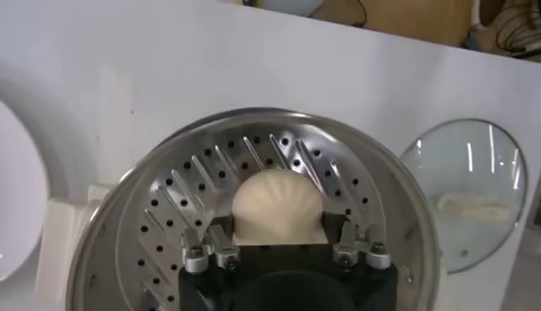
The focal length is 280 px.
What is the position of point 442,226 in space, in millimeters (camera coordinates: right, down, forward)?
(301, 117, 488)

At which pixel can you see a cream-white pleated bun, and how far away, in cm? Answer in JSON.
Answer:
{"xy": [276, 205], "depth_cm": 22.3}

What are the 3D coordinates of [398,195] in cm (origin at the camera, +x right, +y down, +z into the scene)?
(12.1, 3.4, 26.6)

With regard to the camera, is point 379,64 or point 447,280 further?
point 447,280

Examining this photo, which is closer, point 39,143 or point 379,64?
point 39,143

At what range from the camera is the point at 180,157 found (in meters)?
0.258

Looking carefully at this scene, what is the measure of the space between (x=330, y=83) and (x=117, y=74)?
0.985 feet

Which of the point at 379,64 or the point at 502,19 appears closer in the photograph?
the point at 379,64

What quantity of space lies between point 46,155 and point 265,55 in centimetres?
33.0

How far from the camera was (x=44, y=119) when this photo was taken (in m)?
0.363

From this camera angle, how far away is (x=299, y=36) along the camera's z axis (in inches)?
15.81

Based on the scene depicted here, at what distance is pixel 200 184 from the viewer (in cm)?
26.8

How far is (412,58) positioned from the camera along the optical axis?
440mm

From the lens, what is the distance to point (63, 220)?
20.7 centimetres

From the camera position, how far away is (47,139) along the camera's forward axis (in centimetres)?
36.9

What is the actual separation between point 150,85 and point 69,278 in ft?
0.868

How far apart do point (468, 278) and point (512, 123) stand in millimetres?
300

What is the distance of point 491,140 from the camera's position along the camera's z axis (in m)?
0.491
